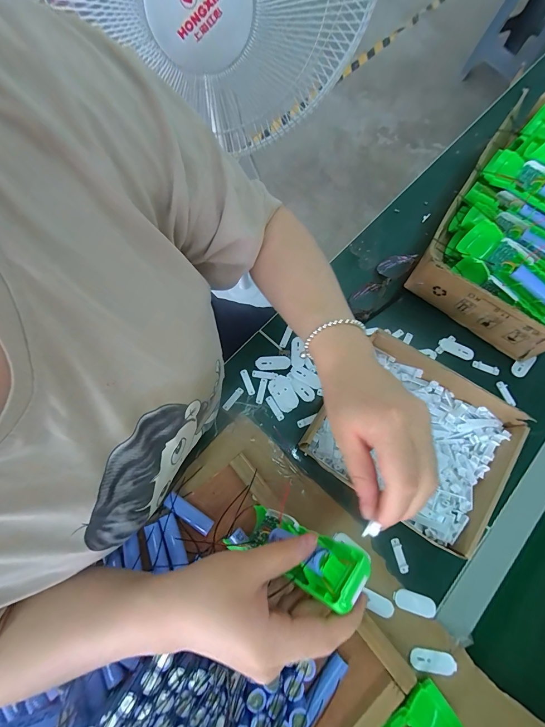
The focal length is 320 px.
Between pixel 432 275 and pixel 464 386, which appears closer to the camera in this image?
pixel 464 386

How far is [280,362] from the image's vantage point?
46.1cm

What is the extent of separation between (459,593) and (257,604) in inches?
12.29

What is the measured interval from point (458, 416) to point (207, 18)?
50.5 centimetres

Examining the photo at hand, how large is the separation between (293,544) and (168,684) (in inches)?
7.83

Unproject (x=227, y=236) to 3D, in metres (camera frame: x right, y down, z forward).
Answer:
(-0.043, -0.121, 0.300)

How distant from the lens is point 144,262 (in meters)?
0.228

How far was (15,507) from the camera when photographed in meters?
0.182

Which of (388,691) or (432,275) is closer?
(388,691)

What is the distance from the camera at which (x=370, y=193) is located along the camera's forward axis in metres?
1.435

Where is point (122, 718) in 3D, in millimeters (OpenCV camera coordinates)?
(-132, 313, 279)

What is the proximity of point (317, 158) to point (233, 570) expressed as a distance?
5.961 ft

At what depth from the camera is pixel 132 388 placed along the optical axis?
23.2cm

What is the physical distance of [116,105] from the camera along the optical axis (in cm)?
19.1

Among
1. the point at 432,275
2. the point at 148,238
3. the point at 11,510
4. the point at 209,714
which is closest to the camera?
the point at 11,510

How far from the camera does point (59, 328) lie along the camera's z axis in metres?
0.182

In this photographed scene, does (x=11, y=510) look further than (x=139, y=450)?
No

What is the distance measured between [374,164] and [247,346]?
142.8 cm

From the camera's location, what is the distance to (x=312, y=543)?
23.6 cm

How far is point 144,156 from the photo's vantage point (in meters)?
0.212

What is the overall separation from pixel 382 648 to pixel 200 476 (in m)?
0.274

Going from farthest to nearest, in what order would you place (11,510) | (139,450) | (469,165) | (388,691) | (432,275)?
(469,165)
(432,275)
(388,691)
(139,450)
(11,510)

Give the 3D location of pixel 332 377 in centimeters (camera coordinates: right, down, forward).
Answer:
(5.1, 1.2, 26.7)
